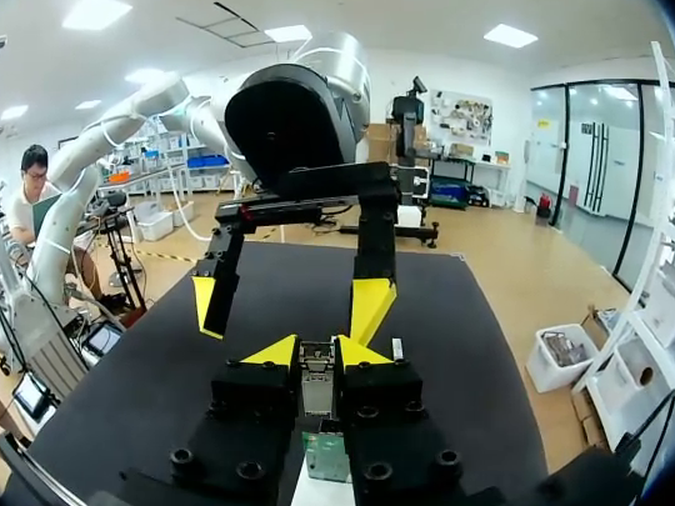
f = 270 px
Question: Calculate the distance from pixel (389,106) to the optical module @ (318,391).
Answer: 4103 millimetres

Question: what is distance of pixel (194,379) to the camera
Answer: 308 millimetres

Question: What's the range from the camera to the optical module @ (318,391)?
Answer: 101 millimetres

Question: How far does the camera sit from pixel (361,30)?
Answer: 2561 millimetres

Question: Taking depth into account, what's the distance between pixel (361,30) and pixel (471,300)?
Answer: 3675 millimetres

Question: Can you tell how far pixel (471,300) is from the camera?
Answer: 494 millimetres

